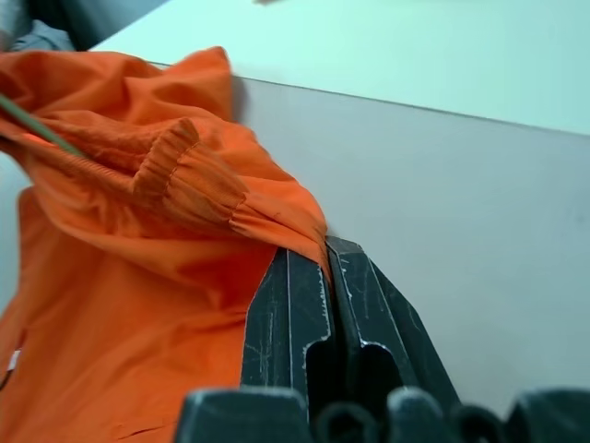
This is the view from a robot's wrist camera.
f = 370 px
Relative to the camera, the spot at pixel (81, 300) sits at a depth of 20.9 centimeters.
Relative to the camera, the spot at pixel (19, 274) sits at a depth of 22.9 centimeters.
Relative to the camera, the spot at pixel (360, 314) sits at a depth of 6.2 centimeters.
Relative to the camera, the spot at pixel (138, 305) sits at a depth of 19.1 centimeters.
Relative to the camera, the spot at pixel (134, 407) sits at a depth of 15.8 centimeters.
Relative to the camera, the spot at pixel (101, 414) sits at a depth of 16.1 centimeters.
